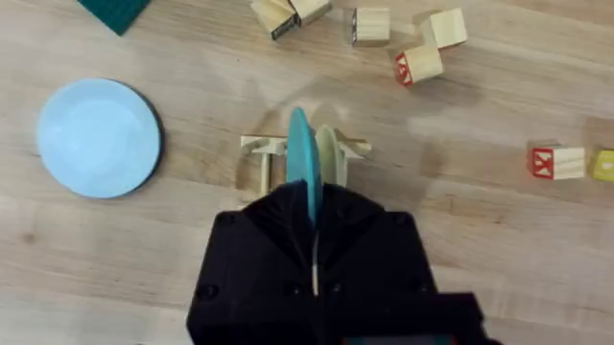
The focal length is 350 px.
Q1. Now find how far the small wooden dowel rack seen at 271,150 is from point 146,49.
A1. 15.5 cm.

Q2. Need depth of the small wooden dowel rack seen at 271,150 from the camera.
A2. 33.5 cm.

Q3. How far is point 184,87 away from point 400,95?
A3. 21.2 cm.

Q4. How much distance separates the camera from point 508,194?
A4. 36.4 cm.

Q5. Would point 184,87 be more than 60 cm from the camera in this shot? True or false?
A5. False.

Q6. Tell me how far it is between point 192,181 and point 161,253.
A6. 8.1 cm.

